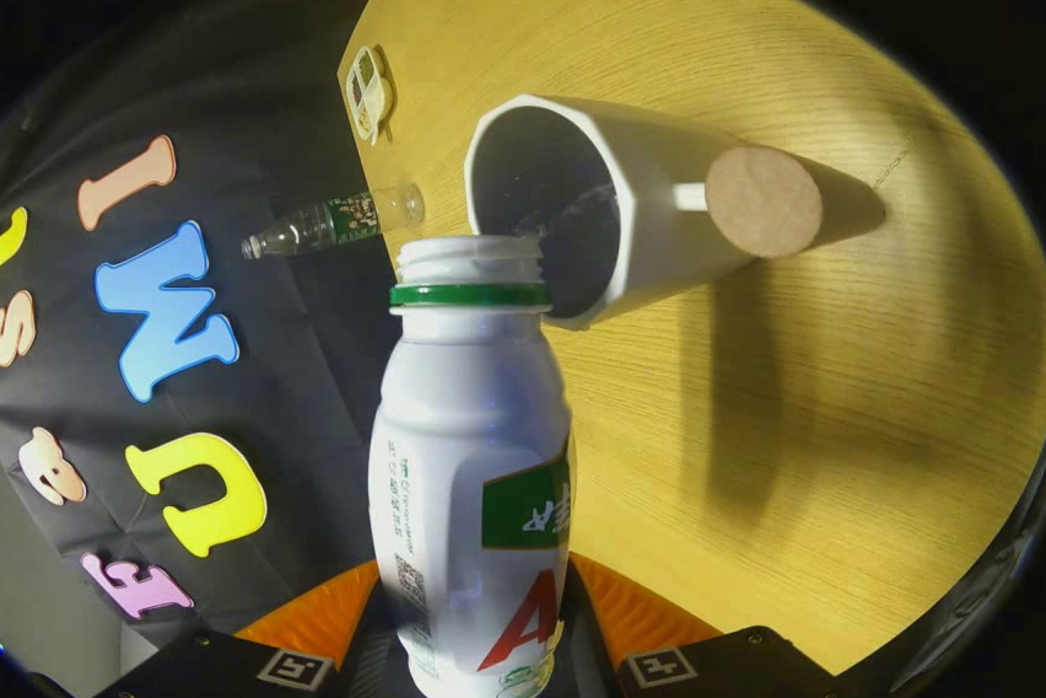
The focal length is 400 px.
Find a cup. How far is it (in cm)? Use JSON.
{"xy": [640, 221], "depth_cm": 7.8}
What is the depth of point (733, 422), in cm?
18.3
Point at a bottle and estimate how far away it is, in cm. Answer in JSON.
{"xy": [470, 486], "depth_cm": 8.3}
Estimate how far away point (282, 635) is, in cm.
7.5
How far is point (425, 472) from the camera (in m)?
0.083
